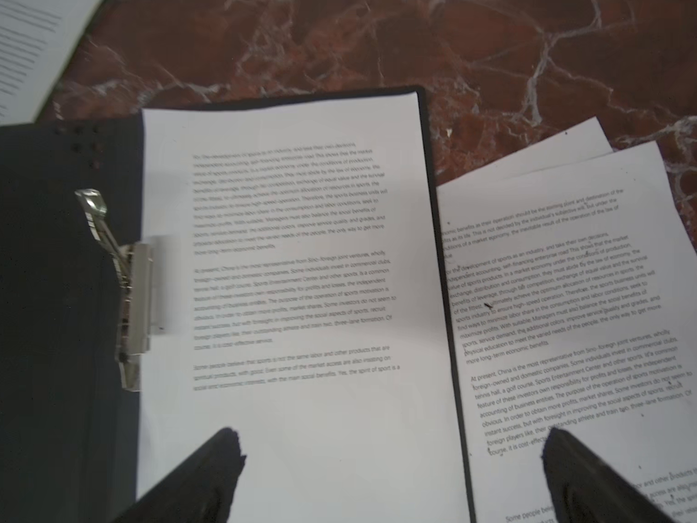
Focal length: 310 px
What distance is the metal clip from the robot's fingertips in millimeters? 215
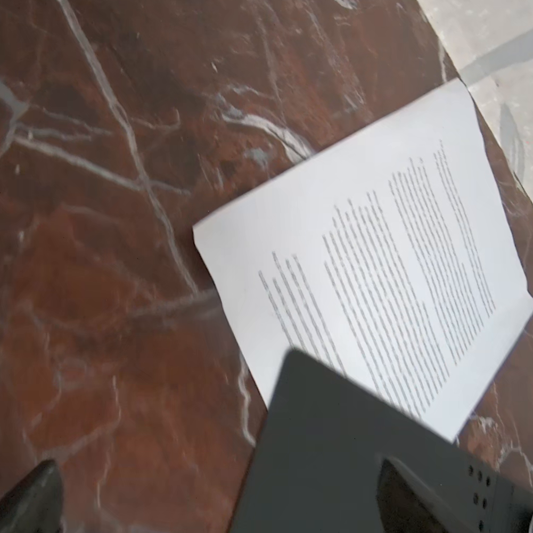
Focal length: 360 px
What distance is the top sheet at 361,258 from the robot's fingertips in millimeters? 170
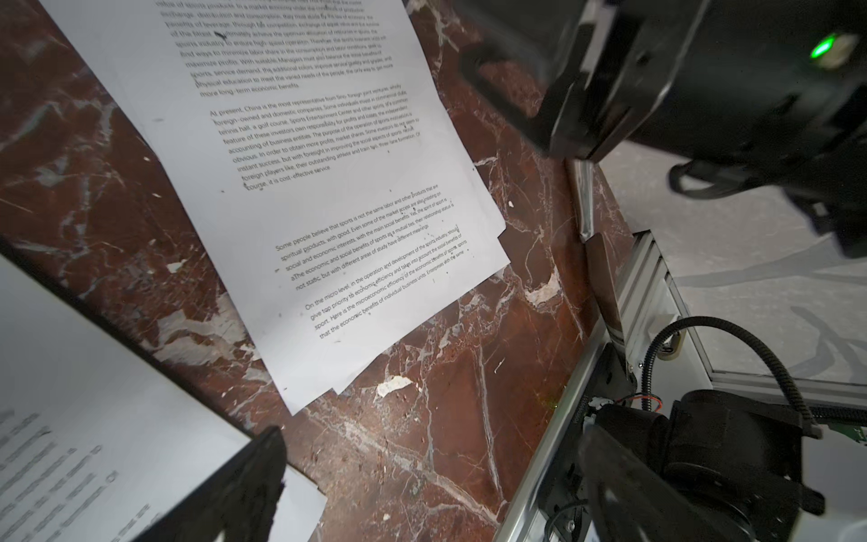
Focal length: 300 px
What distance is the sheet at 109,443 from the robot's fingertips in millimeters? 152
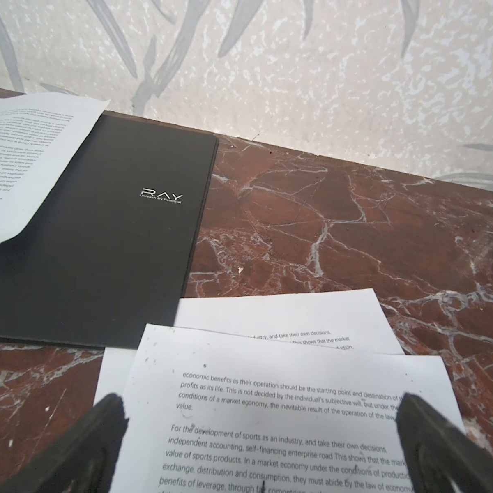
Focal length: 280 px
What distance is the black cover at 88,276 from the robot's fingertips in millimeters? 178
